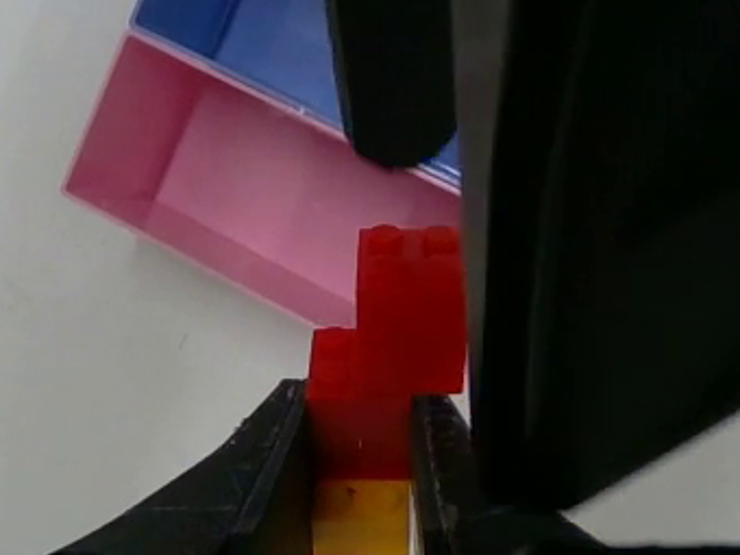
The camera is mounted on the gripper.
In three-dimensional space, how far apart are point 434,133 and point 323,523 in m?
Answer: 0.057 metres
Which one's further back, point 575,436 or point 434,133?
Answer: point 434,133
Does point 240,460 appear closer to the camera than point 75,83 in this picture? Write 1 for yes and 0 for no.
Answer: 1
